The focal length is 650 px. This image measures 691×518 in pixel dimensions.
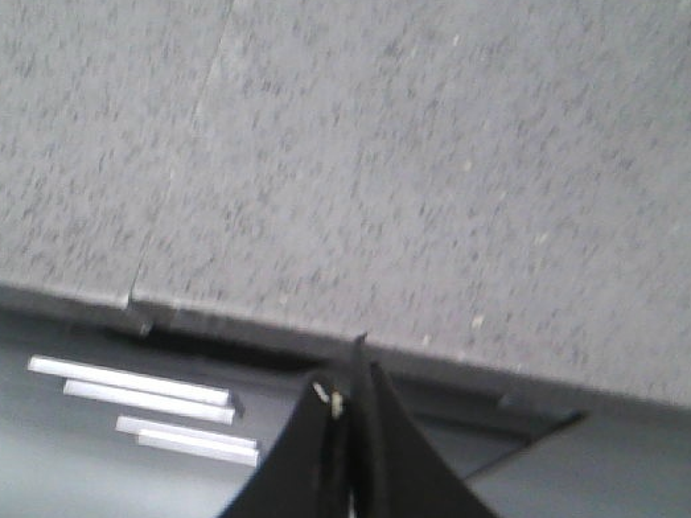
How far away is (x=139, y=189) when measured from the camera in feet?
0.925

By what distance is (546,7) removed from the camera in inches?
13.11

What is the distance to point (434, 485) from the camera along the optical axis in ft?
0.255

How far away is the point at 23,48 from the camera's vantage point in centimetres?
31.0

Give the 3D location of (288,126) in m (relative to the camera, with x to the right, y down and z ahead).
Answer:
(-0.026, -0.061, 0.298)

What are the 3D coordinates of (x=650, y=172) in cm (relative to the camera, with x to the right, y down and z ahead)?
(13.6, -3.9, 29.5)

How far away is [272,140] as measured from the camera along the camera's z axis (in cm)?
29.5

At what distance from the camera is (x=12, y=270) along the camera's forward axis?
26.5 centimetres

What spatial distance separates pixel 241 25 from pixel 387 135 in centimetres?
9.5

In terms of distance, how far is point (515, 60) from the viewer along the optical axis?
0.319 m

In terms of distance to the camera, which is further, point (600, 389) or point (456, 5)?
point (456, 5)

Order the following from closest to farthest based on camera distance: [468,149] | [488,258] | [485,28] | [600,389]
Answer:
[600,389] → [488,258] → [468,149] → [485,28]

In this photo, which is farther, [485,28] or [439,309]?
[485,28]

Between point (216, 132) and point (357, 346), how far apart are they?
118mm

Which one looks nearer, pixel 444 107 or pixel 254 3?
pixel 444 107

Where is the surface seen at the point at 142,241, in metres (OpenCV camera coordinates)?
(-0.085, -0.008, 0.272)

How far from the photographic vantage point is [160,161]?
28.8 centimetres

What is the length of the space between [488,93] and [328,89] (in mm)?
76

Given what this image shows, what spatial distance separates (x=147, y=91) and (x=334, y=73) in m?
0.089

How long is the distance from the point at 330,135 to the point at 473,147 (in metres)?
0.065

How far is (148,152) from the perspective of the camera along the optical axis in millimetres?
290

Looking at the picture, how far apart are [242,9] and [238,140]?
7.8cm

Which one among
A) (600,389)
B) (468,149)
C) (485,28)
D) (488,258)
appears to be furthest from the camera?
(485,28)
